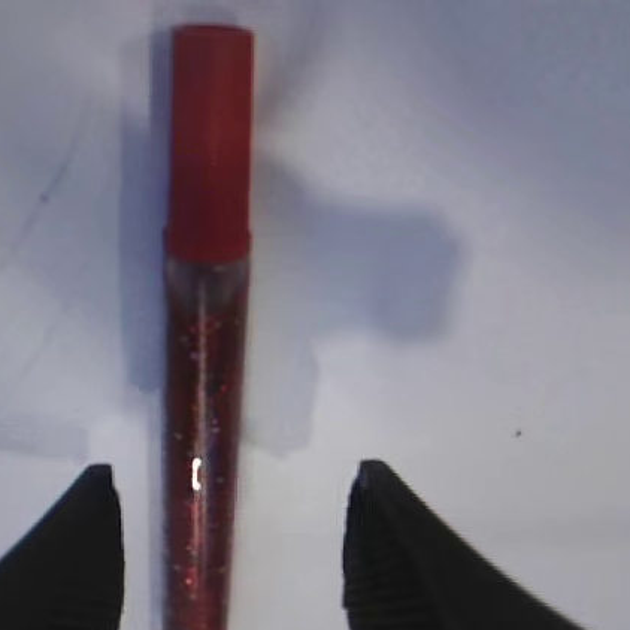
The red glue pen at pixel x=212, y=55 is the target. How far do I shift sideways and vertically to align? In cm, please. 0.2 cm to the left; 6.6 cm up.
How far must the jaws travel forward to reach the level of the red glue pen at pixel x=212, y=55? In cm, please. 0.8 cm.
